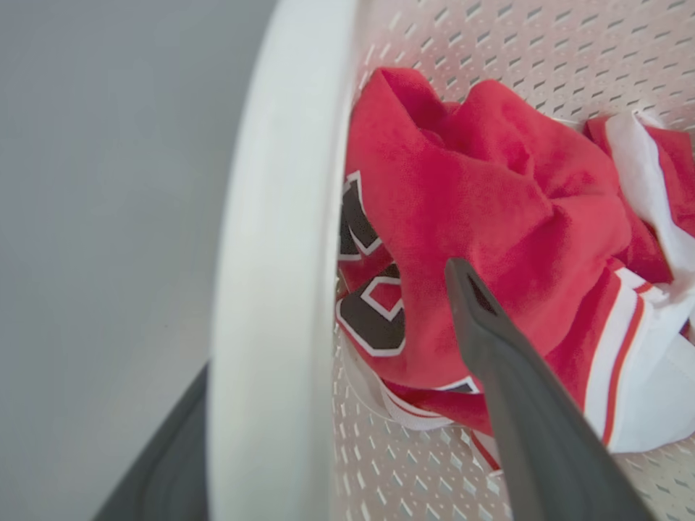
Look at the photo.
For this image, determine the depth of pixel column 10, row 462. Give it in centimetres. Leave out the unit.

18.7

Is pixel column 546, row 171 out past 5.2 cm from the camera?

yes

Is distance camera to pixel column 99, row 333 smaller than 31 cm?

yes

Please determine whether pixel column 98, row 475 is closer to the camera than pixel column 449, row 190.

no

what is distance of pixel column 4, row 161 to the camera
Give it in centimetres. Leave out the unit.

17.7

If you stretched a string from pixel column 99, row 333 straight to pixel column 98, row 475, how long would it be? Give it in centimetres. Leave out the unit.

8.0

How far back from the lens is pixel column 89, row 413? Give it in centimetres. Leave out the unit.

19.3

